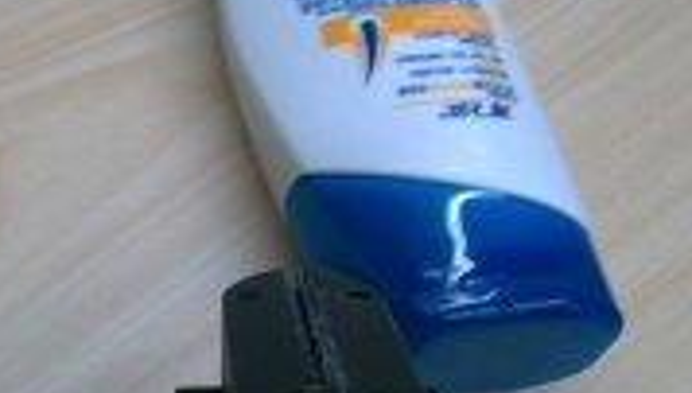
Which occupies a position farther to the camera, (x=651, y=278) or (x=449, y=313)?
(x=651, y=278)

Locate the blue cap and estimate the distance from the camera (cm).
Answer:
[460, 270], 14.3 cm

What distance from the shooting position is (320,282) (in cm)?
10.2

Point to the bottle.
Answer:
[371,33]

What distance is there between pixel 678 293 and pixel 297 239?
89mm

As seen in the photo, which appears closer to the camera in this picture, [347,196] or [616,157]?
[347,196]

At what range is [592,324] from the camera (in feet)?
0.482

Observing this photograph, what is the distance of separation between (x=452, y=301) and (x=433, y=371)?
0.65 inches

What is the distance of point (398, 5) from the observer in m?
0.176

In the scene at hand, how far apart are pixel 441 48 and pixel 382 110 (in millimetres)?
19

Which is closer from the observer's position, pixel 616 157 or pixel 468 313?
pixel 468 313

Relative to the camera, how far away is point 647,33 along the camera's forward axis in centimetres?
25.2

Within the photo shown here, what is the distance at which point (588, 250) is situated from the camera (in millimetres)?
154

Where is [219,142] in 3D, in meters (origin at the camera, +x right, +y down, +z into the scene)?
(-0.029, -0.012, 0.191)

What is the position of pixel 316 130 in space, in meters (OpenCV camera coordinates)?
(-0.006, -0.012, 0.163)

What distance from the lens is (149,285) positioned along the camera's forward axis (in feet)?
0.536

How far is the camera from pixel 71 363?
149 millimetres

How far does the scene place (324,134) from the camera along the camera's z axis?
162mm
